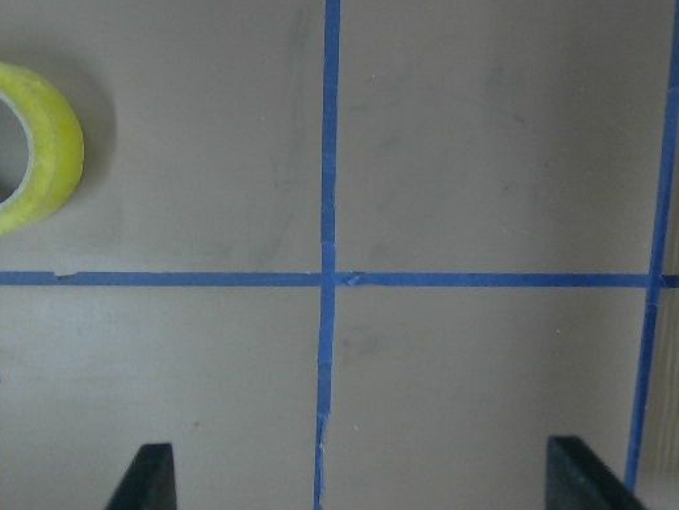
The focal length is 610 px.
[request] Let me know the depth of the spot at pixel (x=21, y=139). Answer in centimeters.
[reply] Approx. 40.0 centimeters
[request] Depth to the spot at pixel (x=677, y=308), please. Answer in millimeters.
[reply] Approx. 458 millimeters
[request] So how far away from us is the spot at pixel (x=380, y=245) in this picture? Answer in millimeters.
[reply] Approx. 431 millimeters
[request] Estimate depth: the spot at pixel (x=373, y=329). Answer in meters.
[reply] Approx. 0.444 meters
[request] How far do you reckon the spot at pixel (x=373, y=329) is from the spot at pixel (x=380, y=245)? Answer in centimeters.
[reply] Approx. 6.2 centimeters
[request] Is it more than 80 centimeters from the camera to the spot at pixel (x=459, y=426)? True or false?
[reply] False
